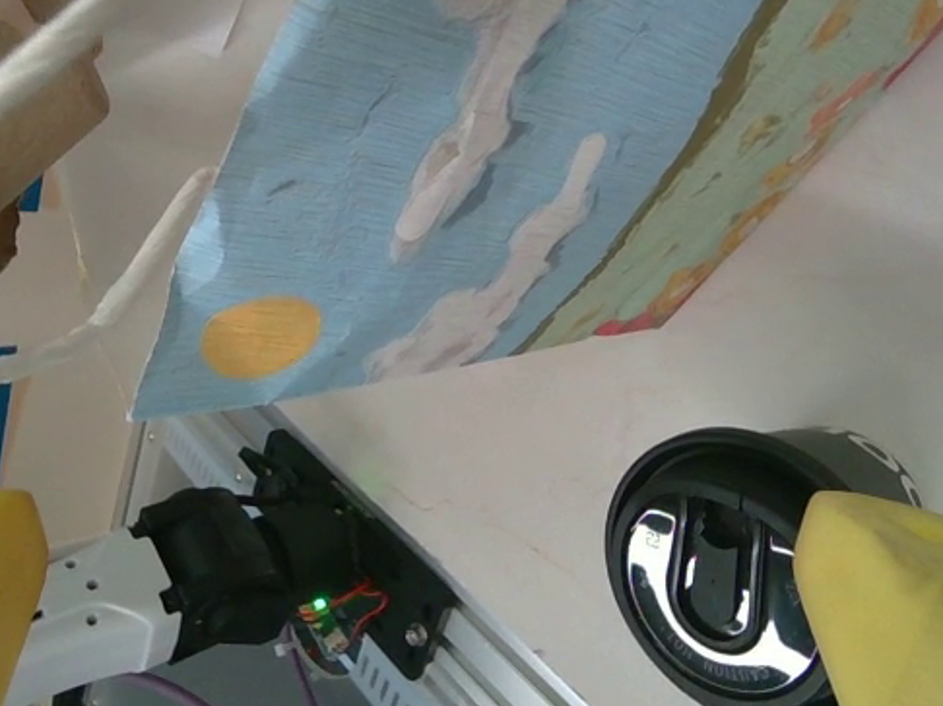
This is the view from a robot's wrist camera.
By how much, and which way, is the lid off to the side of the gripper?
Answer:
8.7 cm right
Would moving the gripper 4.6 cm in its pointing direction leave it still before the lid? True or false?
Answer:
true
